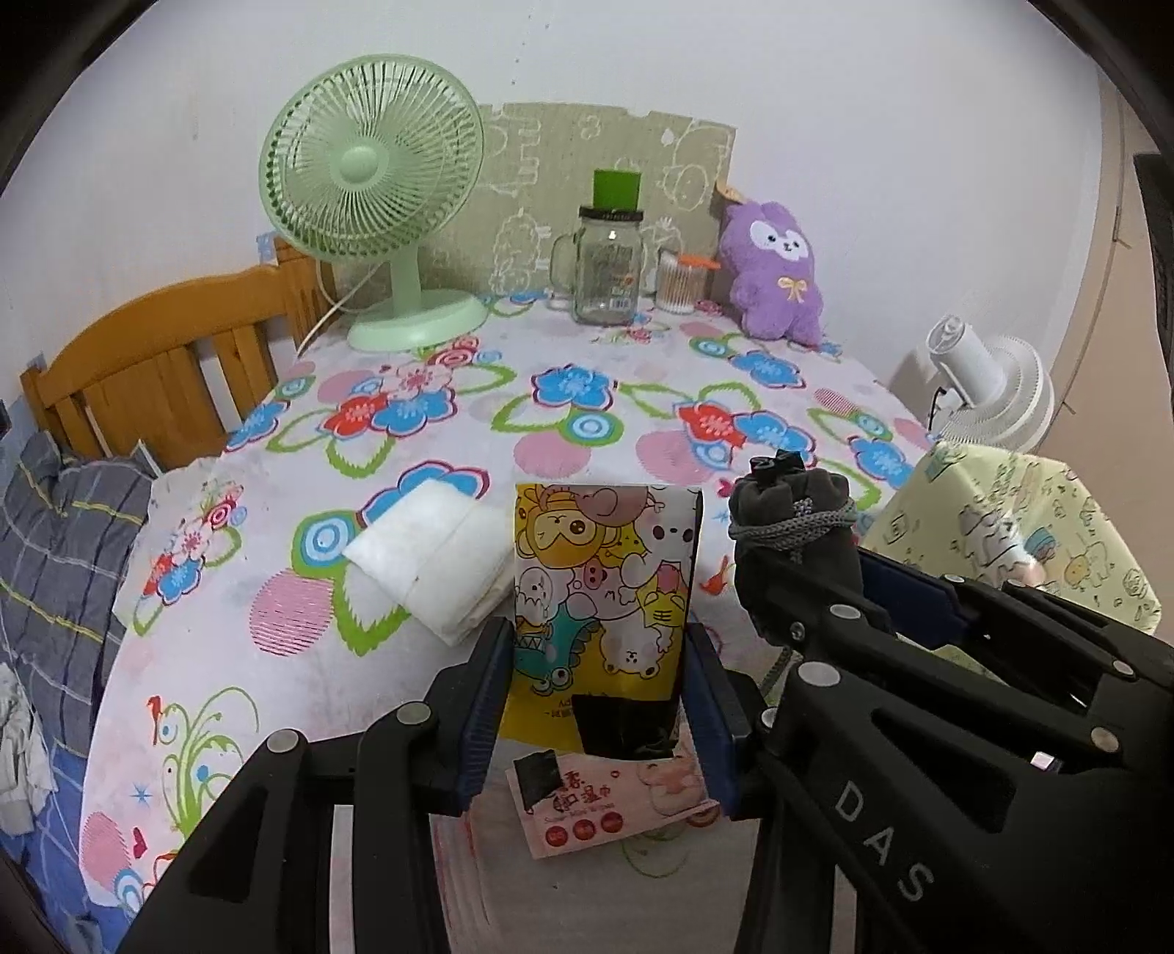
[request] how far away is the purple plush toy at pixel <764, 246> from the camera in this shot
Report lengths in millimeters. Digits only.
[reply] 480
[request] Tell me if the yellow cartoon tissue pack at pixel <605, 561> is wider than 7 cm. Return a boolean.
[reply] False
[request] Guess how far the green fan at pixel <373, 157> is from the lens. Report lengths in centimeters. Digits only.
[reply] 26
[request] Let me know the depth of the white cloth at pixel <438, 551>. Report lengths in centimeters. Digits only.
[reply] 21
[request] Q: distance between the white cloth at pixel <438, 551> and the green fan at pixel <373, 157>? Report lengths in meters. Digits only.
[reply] 0.34
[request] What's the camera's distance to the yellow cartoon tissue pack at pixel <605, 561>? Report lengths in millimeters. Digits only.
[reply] 111
